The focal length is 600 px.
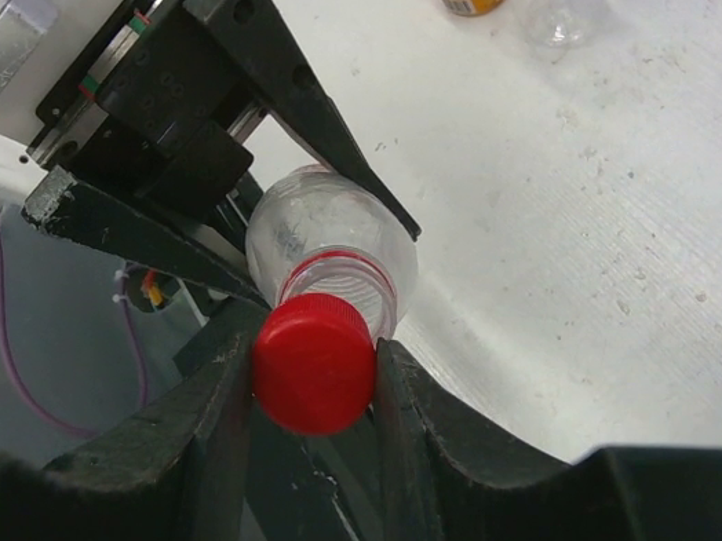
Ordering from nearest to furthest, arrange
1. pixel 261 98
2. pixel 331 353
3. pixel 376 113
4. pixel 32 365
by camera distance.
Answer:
1. pixel 331 353
2. pixel 261 98
3. pixel 376 113
4. pixel 32 365

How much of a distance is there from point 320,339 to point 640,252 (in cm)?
34.0

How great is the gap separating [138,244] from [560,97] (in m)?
0.363

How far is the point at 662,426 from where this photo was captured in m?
0.382

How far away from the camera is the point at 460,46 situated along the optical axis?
0.507m

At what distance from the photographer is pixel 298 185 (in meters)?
0.212

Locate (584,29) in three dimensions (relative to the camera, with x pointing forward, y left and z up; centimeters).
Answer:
(46.1, -16.9, 18.3)

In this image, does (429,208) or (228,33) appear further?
(429,208)

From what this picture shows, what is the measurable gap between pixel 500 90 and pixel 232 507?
1.433ft

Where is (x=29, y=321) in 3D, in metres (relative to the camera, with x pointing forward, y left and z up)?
(0.688, 0.396, -0.061)

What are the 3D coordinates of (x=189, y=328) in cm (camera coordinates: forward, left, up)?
(56.8, 16.6, -5.6)

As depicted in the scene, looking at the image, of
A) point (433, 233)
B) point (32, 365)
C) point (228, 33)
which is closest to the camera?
point (228, 33)

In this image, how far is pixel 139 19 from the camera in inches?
6.85

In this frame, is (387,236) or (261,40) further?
(387,236)

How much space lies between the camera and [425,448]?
0.083m

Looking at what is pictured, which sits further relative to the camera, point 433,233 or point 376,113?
point 376,113

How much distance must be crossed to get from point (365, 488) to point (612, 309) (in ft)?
0.724

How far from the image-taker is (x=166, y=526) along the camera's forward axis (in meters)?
0.064

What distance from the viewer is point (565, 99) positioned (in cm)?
45.7

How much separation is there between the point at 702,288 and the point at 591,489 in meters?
0.403

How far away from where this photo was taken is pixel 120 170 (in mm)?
210

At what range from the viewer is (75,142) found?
18.8cm

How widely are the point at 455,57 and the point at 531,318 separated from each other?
9.06 inches
